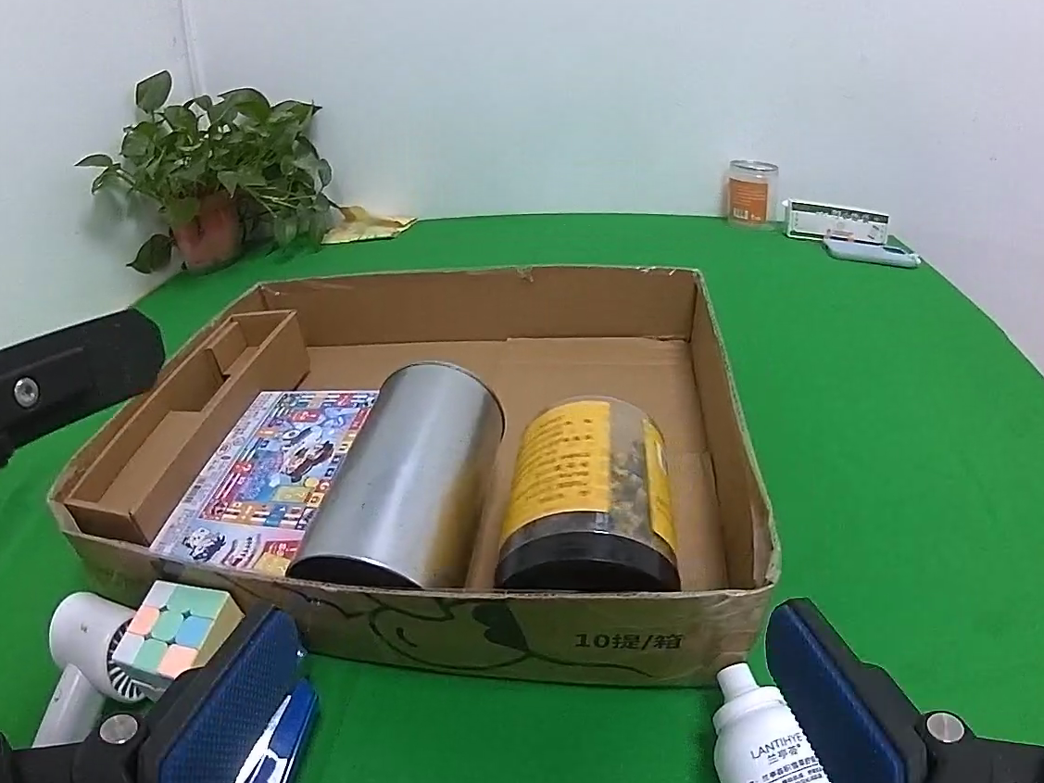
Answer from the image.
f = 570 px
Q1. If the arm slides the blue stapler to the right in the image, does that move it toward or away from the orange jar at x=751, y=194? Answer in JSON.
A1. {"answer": "toward"}

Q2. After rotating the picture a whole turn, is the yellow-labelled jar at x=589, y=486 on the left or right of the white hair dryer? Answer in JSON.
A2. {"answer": "right"}

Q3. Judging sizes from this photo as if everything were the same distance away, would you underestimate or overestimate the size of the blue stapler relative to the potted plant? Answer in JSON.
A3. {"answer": "overestimate"}

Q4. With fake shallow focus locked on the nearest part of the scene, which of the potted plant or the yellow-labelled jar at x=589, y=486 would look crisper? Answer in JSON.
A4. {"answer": "the yellow-labelled jar"}

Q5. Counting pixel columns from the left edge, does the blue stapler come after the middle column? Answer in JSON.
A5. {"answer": "no"}

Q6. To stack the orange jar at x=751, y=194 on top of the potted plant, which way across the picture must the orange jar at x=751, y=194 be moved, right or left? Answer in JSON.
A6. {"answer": "left"}

